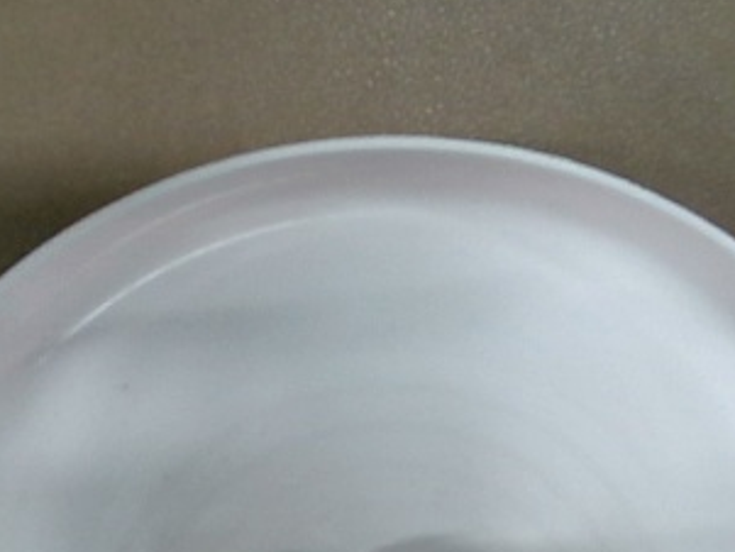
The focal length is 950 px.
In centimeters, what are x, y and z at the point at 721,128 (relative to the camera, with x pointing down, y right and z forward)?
(-2.3, 5.7, 15.2)

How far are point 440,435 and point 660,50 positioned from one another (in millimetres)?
70

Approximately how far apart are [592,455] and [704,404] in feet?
0.07

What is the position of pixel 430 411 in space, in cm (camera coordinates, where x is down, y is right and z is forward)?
(2.2, 1.0, 15.3)

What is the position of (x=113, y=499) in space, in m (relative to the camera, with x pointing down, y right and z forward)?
(0.037, -0.042, 0.153)

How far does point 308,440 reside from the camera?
0.501 feet

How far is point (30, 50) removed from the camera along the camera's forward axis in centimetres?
14.8

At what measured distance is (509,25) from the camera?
0.490ft

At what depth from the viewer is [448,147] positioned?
0.448 ft

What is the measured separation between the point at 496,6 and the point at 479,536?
86 mm

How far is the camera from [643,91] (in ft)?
0.50

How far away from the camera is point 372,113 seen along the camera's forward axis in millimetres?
151

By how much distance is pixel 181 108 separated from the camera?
0.492 feet

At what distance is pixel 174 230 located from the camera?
0.14m

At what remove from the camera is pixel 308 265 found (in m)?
0.15

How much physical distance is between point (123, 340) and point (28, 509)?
1.29 inches
